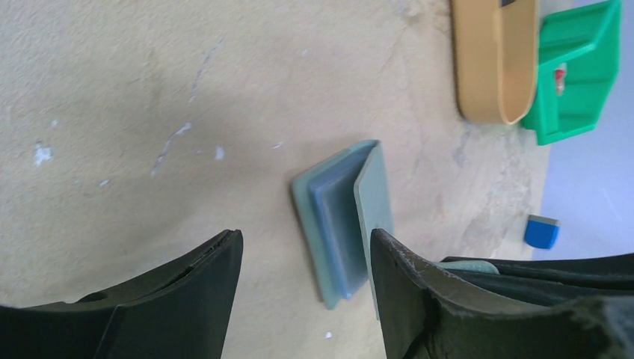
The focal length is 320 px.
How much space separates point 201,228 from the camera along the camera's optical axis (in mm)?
167

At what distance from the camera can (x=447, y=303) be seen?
0.067 m

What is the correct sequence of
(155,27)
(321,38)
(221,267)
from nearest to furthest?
(221,267) → (155,27) → (321,38)

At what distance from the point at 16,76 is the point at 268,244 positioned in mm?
137

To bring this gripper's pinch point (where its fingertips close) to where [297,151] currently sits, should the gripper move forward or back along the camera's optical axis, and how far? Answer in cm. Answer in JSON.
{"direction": "forward", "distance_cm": 5.4}

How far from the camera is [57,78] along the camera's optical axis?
122 mm

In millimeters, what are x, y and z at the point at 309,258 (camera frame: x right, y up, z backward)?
(-9, -52, -222)

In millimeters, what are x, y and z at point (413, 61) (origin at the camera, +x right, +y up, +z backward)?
(77, 101, -269)

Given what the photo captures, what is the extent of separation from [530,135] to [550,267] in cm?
41.6

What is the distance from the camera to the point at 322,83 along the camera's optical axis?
8.18 inches

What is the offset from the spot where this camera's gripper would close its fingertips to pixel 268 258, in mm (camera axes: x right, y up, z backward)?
(-25, -22, -51)

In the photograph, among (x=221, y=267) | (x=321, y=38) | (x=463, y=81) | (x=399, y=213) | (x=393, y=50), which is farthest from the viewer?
(x=463, y=81)

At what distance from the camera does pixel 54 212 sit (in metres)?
0.126

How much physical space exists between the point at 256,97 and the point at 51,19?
0.089 meters

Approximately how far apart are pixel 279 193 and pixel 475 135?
27.1 centimetres

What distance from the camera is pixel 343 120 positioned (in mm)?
225

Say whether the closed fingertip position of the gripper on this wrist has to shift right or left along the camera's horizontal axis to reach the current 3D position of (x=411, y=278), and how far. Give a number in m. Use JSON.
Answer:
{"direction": "right", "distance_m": 0.032}

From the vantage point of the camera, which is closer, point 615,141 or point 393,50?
point 393,50

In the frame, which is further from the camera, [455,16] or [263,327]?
[455,16]

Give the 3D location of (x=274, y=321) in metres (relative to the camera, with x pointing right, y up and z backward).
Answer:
(-0.031, -0.091, -0.209)

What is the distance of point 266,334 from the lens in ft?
0.677

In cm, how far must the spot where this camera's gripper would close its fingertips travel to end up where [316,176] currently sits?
6.3

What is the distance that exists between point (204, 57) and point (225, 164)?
5.4 centimetres

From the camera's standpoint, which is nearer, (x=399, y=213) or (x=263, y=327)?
(x=263, y=327)

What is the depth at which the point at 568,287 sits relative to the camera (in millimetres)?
144

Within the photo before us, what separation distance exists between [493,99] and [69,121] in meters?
0.312

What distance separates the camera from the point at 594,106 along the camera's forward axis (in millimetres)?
439
